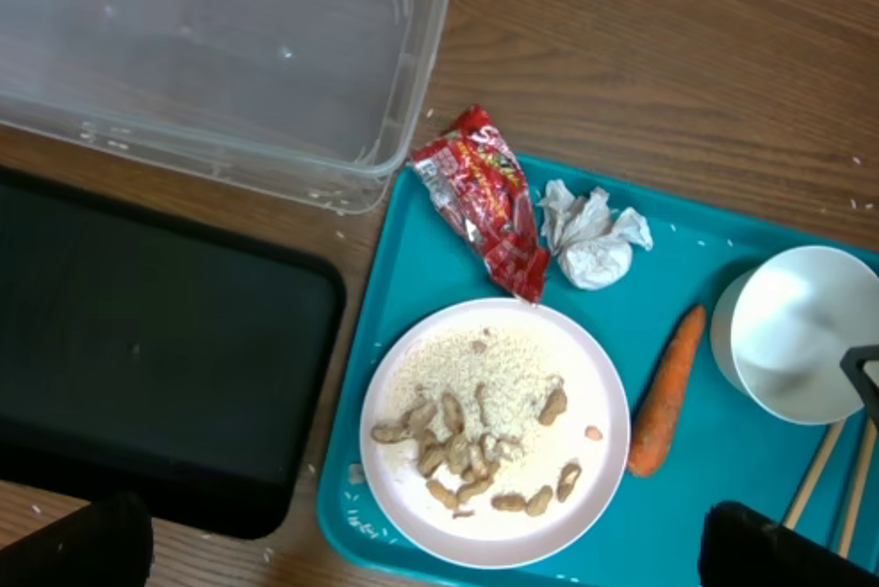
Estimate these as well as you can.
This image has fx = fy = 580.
- If the carrot were nudged slightly to the right from the camera's view, would the carrot and the red wrapper end up further apart or closer together?
- further apart
- To make more packing room between the gripper and the carrot, which direction should the carrot be pushed, as seen from the camera, left or right?
- right
- Would taping a card over the left half of the image leave the black tray seen at (x=98, y=347) mostly uncovered?
- no
- To centre the black tray seen at (x=98, y=347) in the photo, should the black tray seen at (x=98, y=347) be slid right or left, as seen from the camera?
- right
